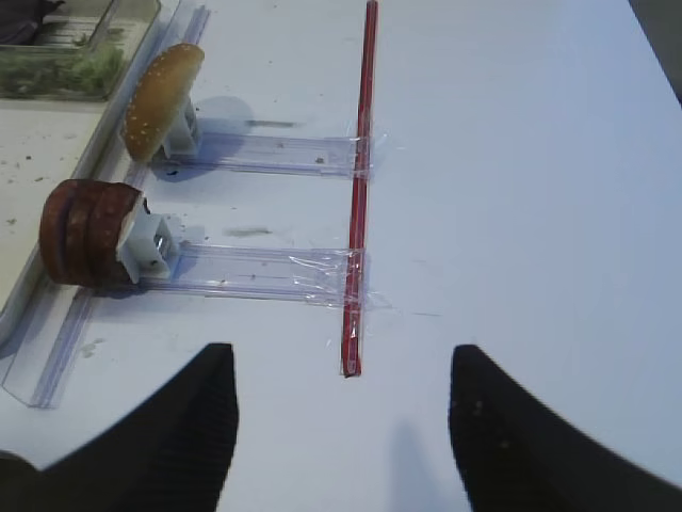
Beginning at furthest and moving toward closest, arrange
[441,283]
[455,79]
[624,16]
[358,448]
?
[624,16]
[455,79]
[441,283]
[358,448]

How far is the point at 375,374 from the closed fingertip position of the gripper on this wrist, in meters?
0.187

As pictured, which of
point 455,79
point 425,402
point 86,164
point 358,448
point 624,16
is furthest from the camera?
point 624,16

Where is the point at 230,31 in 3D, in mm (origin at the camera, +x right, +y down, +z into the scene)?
(-109, -200, 503)

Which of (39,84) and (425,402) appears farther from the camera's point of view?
(39,84)

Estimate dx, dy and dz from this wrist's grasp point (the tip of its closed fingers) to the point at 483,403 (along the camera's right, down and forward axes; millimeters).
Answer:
(25, -4, -28)

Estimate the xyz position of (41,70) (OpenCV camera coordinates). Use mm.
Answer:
(-239, -134, 415)

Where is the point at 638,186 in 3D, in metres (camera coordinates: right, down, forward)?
(0.220, -0.040, 0.391)

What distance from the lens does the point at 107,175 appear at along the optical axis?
0.387m

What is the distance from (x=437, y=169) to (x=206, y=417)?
0.335 metres

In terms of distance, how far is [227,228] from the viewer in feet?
1.187

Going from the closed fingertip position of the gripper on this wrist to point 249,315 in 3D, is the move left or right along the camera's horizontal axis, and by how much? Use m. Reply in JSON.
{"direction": "left", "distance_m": 0.058}

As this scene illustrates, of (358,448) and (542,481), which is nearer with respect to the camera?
(542,481)

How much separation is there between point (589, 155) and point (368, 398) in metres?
0.265

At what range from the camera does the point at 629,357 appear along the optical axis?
0.309 metres

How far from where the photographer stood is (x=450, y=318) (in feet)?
1.059

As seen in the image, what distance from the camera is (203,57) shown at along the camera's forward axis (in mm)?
347

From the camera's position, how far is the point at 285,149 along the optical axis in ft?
1.341

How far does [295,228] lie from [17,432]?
19.7 centimetres

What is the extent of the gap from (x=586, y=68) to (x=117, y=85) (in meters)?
0.414

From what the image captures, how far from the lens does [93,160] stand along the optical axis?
37.7 centimetres

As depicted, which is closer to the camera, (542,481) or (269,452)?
(542,481)

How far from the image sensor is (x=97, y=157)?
1.254 feet

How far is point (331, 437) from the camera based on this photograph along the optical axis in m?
0.279

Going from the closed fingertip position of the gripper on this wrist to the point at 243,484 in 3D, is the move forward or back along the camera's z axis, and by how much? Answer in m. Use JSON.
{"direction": "back", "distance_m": 0.034}

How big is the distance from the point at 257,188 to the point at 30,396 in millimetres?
191

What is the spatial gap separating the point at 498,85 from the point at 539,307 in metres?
0.223
